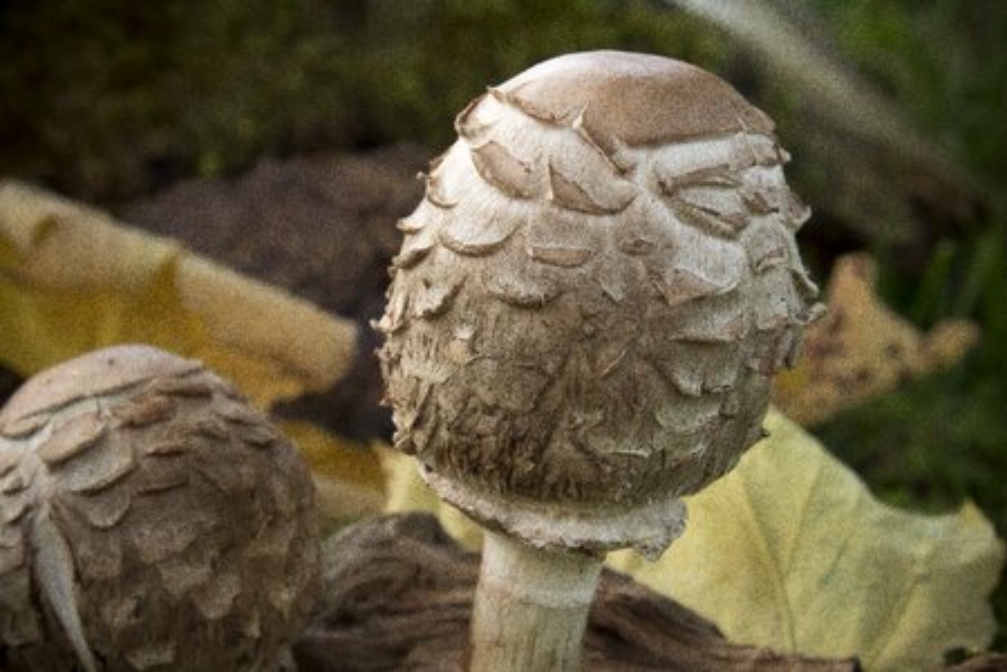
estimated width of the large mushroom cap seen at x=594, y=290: 55 mm
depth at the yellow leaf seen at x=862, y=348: 414 mm
